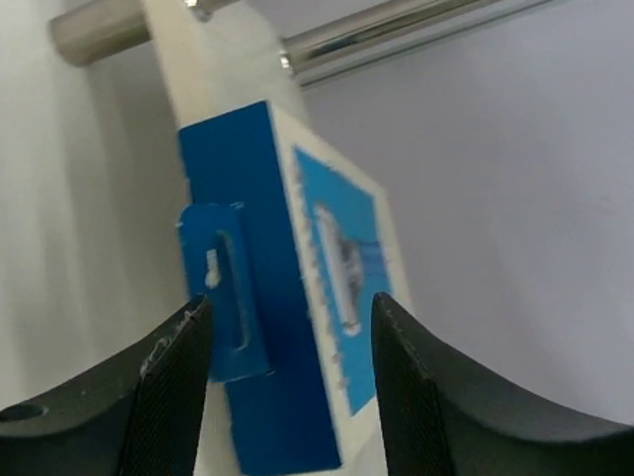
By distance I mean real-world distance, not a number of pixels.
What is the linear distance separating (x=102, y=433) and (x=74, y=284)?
0.161 meters

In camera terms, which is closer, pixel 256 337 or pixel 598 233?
pixel 256 337

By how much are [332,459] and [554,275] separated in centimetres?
41.4

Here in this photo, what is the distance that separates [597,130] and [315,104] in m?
0.268

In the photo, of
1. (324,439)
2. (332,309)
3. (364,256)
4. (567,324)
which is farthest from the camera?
(567,324)

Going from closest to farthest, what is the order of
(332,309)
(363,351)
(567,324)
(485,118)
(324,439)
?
1. (324,439)
2. (332,309)
3. (363,351)
4. (567,324)
5. (485,118)

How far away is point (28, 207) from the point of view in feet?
0.650

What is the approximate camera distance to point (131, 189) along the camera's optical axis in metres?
0.271

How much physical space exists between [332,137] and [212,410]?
1.170 feet

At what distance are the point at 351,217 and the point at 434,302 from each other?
313 mm

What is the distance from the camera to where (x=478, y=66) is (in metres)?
0.552

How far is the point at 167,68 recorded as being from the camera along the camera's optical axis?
22.4 centimetres

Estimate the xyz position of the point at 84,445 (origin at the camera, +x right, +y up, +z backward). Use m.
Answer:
(-0.025, -0.022, -0.060)

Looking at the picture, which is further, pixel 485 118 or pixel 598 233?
pixel 485 118

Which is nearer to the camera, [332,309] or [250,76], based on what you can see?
[332,309]

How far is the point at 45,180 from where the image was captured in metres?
0.211

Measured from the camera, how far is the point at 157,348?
102mm

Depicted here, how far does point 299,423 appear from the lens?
0.163 metres

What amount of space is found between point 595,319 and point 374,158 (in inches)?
9.81

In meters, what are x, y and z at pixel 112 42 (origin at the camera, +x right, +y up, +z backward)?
(-0.090, 0.086, -0.242)

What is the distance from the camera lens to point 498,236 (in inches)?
20.95

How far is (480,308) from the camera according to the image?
1.735 ft

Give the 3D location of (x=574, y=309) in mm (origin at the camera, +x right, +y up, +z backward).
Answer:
(228, -64, -510)
